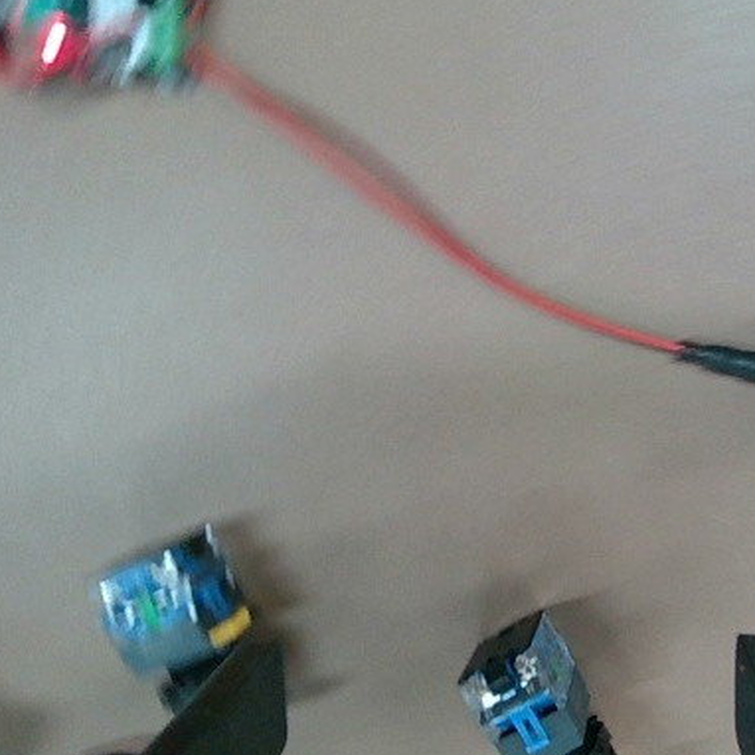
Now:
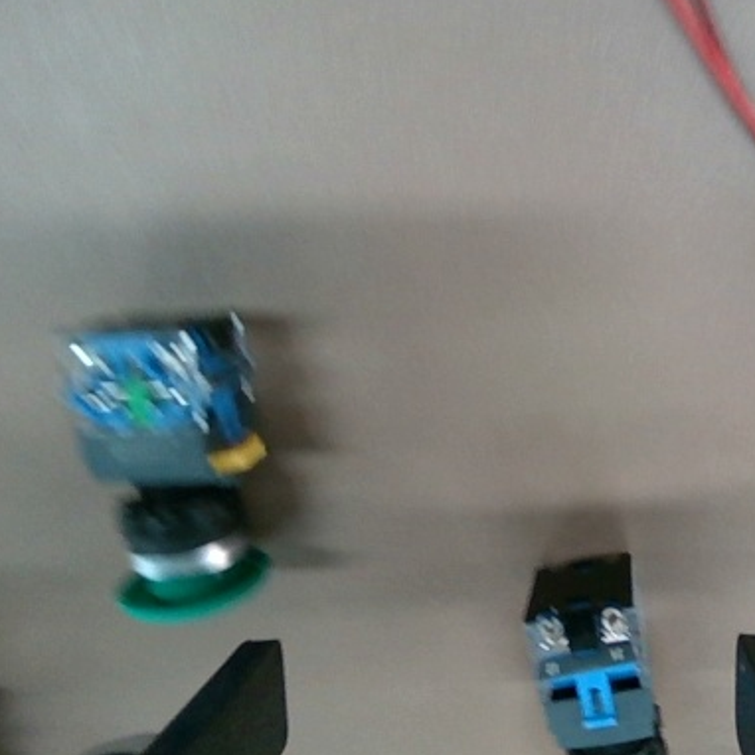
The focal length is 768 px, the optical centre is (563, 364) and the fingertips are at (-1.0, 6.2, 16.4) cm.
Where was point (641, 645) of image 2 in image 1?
[556, 676]
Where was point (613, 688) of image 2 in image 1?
[539, 716]
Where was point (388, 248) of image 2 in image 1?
[291, 445]
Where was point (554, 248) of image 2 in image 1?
[399, 406]
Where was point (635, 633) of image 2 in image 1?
[543, 668]
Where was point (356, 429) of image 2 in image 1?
[315, 580]
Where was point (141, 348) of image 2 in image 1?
[143, 572]
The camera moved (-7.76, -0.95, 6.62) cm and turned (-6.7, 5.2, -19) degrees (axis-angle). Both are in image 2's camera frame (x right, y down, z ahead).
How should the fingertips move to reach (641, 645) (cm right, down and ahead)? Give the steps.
Same point in image 1: (556, 676)
Lens distortion: small
Without the rotation = (556, 676) rotated by (6.7, -5.2, 19) degrees = (405, 550)
Parallax in x = 405 - 641 = -236 px
Pixels from centre = 405 - 563 = -158 px
Depth = (focal length * move right - pixels from centre * move ahead) / parallax = (768 * (-7.76) - (-158) * 6.62) / (-236) = (-5959.68 - (-1045.96)) / (-236) = -4913.72 / (-236) = 20.8 cm
Right of the camera = (x - centre x) * depth / focal length = (641 - 563) * 20.8 / 768 = 2.1 cm
Down from the camera = (y - centre y) * depth / focal length = (645 - 364) * 20.8 / 768 = 7.6 cm
From the fingertips = (right, down, depth) - fingertips = (2.1, 7.6, 20.8) - (-1.0, 6.2, 16.4) = (3.1, 1.4, 4.4) cm
If I closed now, would that point be between the fingertips? no
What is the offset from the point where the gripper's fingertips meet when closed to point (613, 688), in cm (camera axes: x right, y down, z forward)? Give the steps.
Same point in image 1: (539, 716)
Lens distortion: small
Without the rotation = (539, 716) rotated by (6.7, -5.2, 19) degrees = (377, 581)
Parallax in x = 377 - 613 = -236 px
Pixels from centre = 377 - 563 = -186 px
Depth = (focal length * move right - pixels from centre * move ahead) / parallax = (768 * (-7.76) - (-186) * 6.62) / (-236) = (-5959.68 - (-1231.32)) / (-236) = -4728.36 / (-236) = 20.0 cm
Right of the camera = (x - centre x) * depth / focal length = (613 - 563) * 20.0 / 768 = 1.3 cm
Down from the camera = (y - centre y) * depth / focal length = (688 - 364) * 20.0 / 768 = 8.4 cm
From the fingertips = (right, down, depth) - fingertips = (1.3, 8.4, 20.0) - (-1.0, 6.2, 16.4) = (2.3, 2.2, 3.6) cm
If I closed now, would that point be between the fingertips? no
